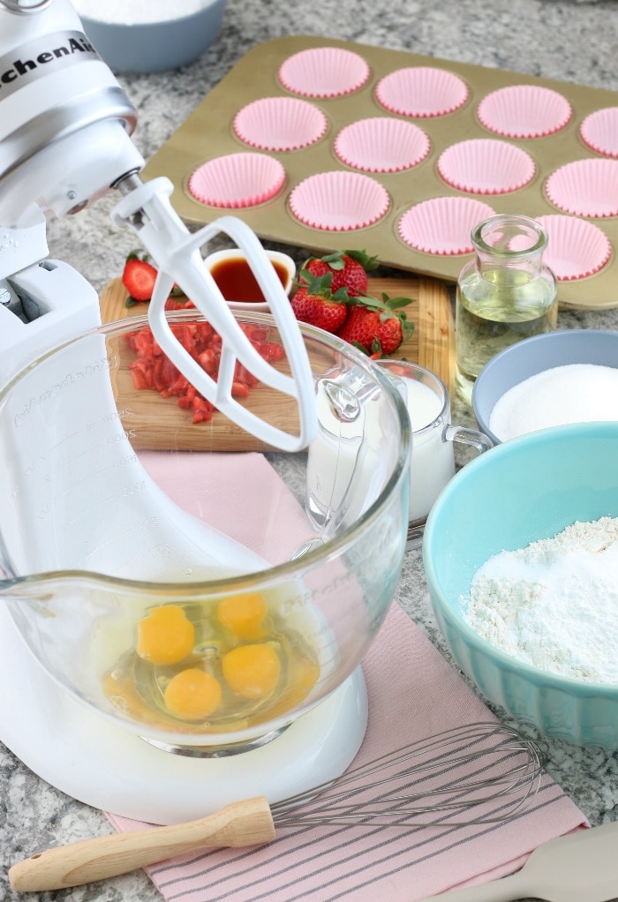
The breadth of the glass bottle of oil is about 2.5 inches.
Measured end to end, the wire whisk near (352, 797) is approximately 10.6 inches.
Judging from the image, the pink cupcake liner near (443, 224) is about 2.7 inches long.
Measured along its longest side, the glass bottle of oil is about 4.8 inches.
Of the glass bottle of oil and the wire whisk near (352, 797), the one in front from the camera's view is the wire whisk.
